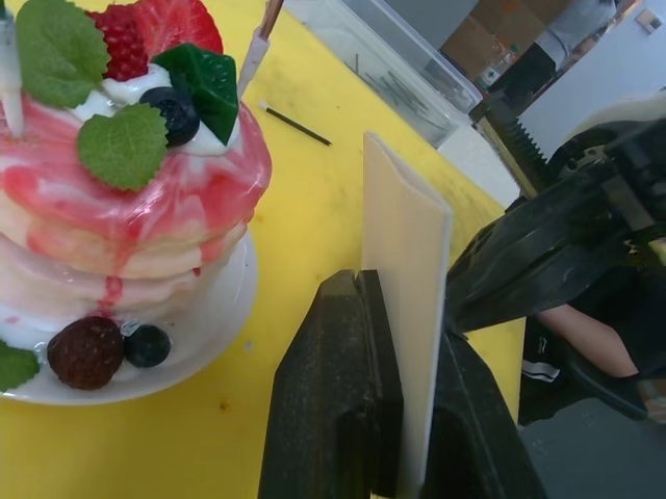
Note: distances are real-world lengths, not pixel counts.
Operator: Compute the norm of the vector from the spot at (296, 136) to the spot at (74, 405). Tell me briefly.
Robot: approx 19.8 cm
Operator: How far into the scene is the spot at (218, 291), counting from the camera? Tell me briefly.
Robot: Close to 15.0 cm.
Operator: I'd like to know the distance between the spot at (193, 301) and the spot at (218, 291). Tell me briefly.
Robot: About 1.3 cm apart.
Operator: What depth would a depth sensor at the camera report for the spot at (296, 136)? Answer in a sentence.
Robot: I'd say 26.8 cm.
